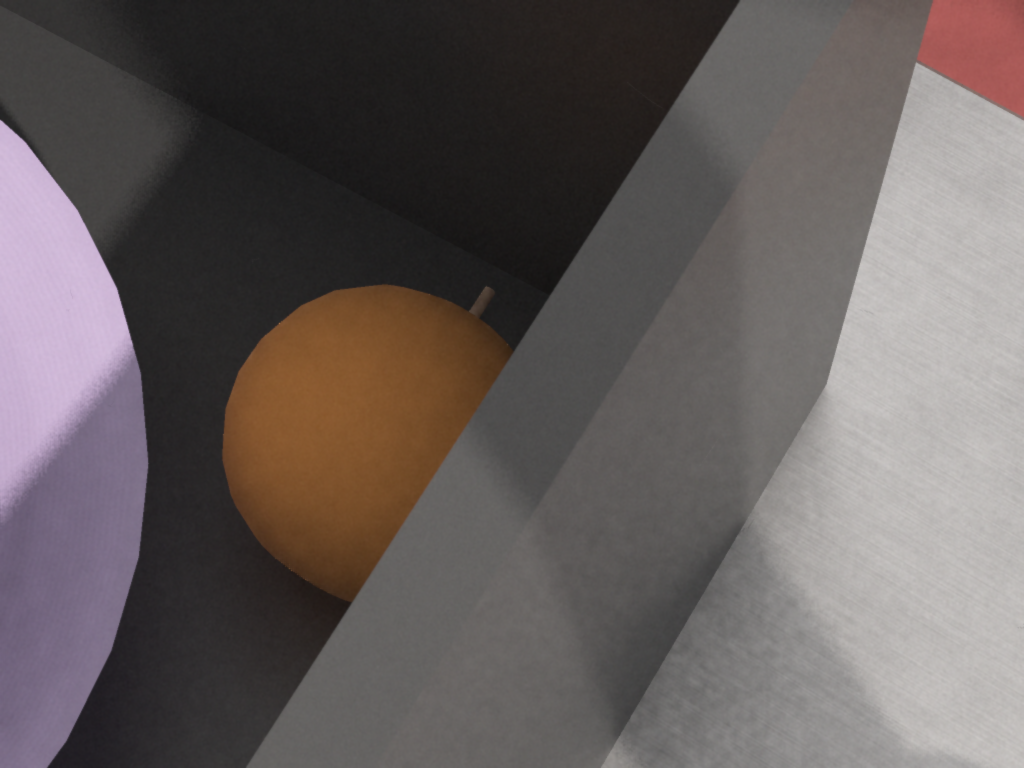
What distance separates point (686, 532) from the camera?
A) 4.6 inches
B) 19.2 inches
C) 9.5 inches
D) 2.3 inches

B

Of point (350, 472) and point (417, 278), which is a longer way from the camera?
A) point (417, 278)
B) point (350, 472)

A

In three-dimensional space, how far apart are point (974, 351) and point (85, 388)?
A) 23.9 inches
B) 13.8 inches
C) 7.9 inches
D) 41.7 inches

C

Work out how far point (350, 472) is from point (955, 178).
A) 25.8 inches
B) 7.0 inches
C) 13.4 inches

B

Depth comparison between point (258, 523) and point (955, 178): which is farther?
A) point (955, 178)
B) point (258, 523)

A

